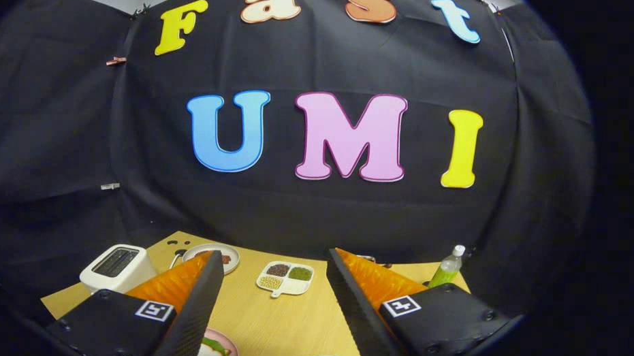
Of the round plate @ (227, 251) and the white toaster @ (116, 267), which lies nearer to the camera? Answer: The white toaster.
Find the distance between the spot at (441, 70) and the green bottle @ (449, 267). A rough figure will do. Answer: 0.69 m.
Work out whether the spot at (250, 111) or the wooden table @ (270, 321) is the more distant one. Answer: The spot at (250, 111).
What is the depth value of the green bottle @ (449, 267)? A rough figure will do. Answer: 0.49 m.
How far apart, point to point, are the white toaster @ (116, 267) and the round plate @ (227, 251)? A rough figure will do. Answer: 0.42 m.
